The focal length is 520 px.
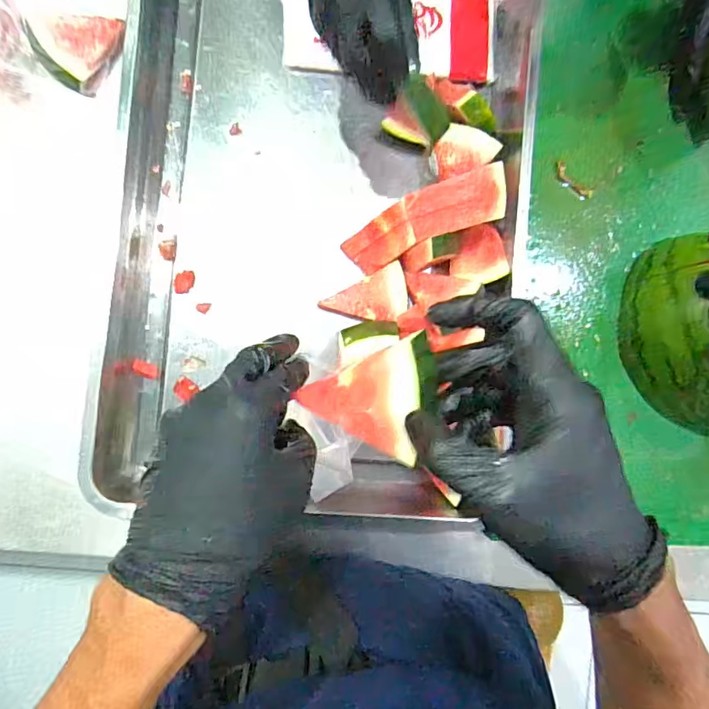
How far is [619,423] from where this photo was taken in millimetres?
555

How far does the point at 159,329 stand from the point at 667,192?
0.55 metres

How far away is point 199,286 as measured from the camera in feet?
1.68

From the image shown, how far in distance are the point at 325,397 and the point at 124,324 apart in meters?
0.28

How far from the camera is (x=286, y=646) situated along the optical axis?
366 millimetres

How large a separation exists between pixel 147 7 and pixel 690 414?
644 millimetres

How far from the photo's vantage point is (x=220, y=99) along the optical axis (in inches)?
20.43

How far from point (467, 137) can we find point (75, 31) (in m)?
0.38

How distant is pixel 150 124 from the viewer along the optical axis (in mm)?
498

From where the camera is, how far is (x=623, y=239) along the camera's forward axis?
554 mm

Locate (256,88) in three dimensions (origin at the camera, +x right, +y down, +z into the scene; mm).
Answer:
(-98, -268, 526)

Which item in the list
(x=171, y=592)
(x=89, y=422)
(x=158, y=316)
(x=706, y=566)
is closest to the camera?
(x=171, y=592)

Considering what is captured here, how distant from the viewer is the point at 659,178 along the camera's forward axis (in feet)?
1.84

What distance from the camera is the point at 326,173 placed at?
537 millimetres

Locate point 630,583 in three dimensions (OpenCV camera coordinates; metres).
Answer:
(0.122, 0.101, 0.231)

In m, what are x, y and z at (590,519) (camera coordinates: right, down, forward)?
(0.104, 0.072, 0.229)

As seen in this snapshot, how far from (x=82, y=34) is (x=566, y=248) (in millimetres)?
513

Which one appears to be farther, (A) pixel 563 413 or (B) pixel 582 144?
(B) pixel 582 144

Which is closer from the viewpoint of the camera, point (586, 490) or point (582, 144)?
point (586, 490)

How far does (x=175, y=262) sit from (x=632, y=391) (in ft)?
1.60

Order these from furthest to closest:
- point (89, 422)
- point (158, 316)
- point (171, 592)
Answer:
point (158, 316) → point (89, 422) → point (171, 592)

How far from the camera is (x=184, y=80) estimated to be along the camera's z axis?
51.4cm
